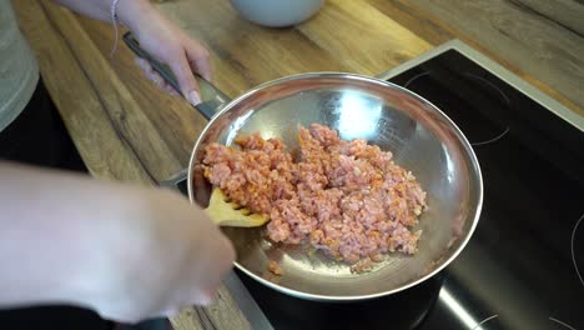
Are the camera and the frying pan at 350,120 more than 50 centimeters apart? Reply YES or NO.
=> YES
For the log: distance between the ground meat at 323,194 and the spot at 127,3? No need to be exact. Answer in a sentence.
=> It's about 28 centimeters.
How far back from the lens is the pan handle? No need to be exact. Answer in a sentence.
=> The pan handle sits about 67 centimeters away.
How long would a straight line from the frying pan at 350,120 to the pan handle at 166,73 be? No need to be exact. Tell me briefly.
=> 20 centimeters or so.
Give me the depth of the wooden spoon. No need to be exact. Answer in a sentence.
=> It's about 59 centimeters away.
